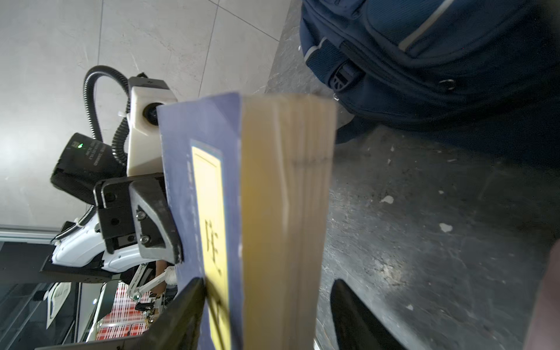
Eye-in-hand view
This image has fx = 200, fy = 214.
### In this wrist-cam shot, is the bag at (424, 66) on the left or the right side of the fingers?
Going by the photo, right.

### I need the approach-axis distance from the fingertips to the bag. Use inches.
Estimated 3.8 inches.

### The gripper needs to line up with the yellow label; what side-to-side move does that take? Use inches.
Best guess: 1.0 inches left.

